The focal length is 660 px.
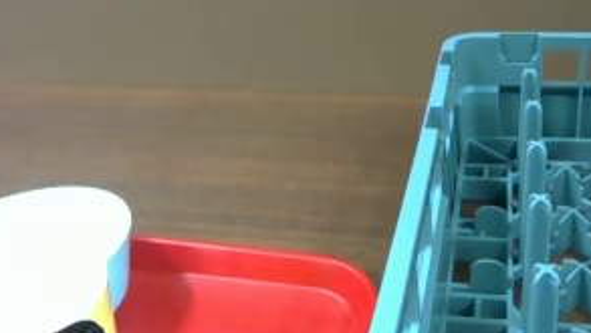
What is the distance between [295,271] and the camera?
404 millimetres

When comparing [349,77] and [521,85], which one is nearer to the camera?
[521,85]

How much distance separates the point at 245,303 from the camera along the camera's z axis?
0.401 m

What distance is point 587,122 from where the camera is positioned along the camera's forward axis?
0.459 meters

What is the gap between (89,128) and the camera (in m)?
0.654

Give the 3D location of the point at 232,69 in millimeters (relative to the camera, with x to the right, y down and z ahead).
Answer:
(-60, -98, 679)

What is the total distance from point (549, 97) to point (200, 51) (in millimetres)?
361

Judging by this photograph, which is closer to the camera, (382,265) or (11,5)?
(382,265)

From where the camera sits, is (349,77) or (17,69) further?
(17,69)

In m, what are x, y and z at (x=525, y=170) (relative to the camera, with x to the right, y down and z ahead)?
(0.122, 0.003, 0.335)

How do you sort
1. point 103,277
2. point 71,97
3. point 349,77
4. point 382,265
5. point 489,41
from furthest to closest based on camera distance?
point 71,97 > point 349,77 > point 489,41 > point 382,265 > point 103,277

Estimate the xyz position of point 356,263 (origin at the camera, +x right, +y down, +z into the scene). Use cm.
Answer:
(4.0, 6.1, 42.0)

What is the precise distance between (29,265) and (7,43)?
16.27 inches

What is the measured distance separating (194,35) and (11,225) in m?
0.302

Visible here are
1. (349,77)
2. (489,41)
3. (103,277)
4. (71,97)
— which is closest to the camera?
(103,277)

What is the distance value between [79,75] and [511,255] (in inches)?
20.87

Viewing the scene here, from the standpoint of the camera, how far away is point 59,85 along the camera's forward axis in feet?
2.486

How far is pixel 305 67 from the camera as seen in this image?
25.63 inches

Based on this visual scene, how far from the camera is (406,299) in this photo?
241 mm

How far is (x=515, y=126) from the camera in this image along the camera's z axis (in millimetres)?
478

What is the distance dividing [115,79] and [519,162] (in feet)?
1.470

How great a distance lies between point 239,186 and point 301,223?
0.254 ft

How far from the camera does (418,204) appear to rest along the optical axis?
28.4 cm
